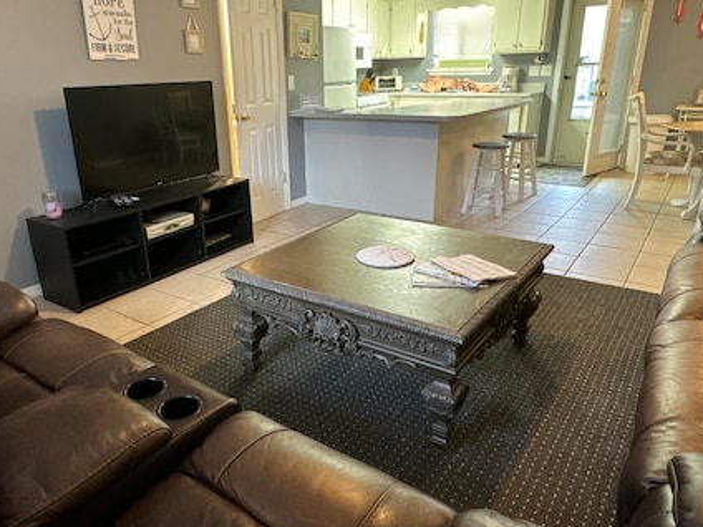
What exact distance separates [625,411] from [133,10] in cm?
352

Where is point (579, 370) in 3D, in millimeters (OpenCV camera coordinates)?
(989, 470, 2393)

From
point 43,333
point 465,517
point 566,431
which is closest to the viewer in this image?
point 465,517

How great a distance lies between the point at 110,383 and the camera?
1.43 metres

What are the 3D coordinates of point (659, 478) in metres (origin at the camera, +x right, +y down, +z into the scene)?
(0.63, 0.44, 1.13)

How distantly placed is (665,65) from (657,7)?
623mm

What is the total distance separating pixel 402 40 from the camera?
7957 mm

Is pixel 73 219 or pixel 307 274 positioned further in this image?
pixel 73 219

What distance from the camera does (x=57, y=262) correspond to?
2.89 m

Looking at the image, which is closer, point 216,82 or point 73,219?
point 73,219

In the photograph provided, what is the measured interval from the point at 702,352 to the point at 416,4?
23.9 ft

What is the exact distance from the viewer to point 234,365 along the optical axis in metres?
2.39

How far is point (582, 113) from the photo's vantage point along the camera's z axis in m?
6.94

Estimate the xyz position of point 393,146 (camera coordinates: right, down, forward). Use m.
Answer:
(0.35, -1.01, 4.62)

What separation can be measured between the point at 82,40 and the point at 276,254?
78.3 inches

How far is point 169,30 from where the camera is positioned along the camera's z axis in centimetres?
357

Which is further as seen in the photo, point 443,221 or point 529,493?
point 443,221

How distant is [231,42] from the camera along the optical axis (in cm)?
401

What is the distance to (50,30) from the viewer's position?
292 centimetres

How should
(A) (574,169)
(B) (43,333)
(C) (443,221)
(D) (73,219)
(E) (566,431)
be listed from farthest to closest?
(A) (574,169) > (C) (443,221) > (D) (73,219) > (E) (566,431) > (B) (43,333)

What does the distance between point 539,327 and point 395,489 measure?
6.24 feet

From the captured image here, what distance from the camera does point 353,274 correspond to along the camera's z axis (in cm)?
213

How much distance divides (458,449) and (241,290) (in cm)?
104
